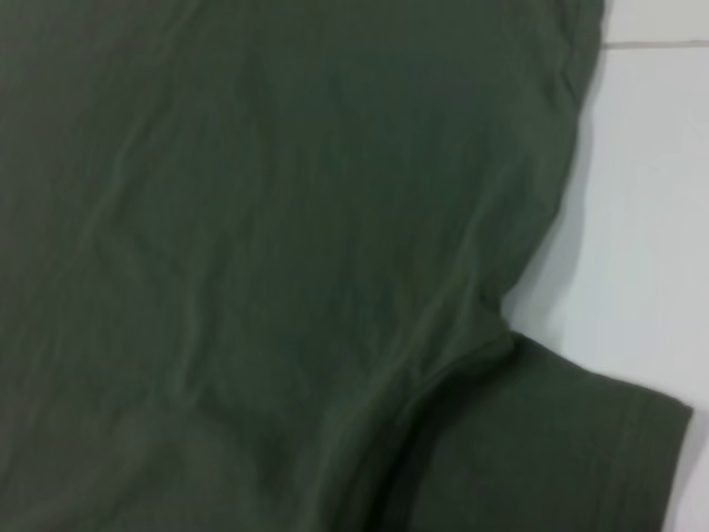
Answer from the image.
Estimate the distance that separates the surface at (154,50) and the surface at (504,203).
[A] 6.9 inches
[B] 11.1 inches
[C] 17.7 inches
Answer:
[B]
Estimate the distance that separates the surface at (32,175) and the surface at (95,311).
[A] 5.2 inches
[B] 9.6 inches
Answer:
[A]
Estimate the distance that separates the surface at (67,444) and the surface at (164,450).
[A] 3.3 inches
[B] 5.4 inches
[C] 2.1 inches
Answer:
[C]
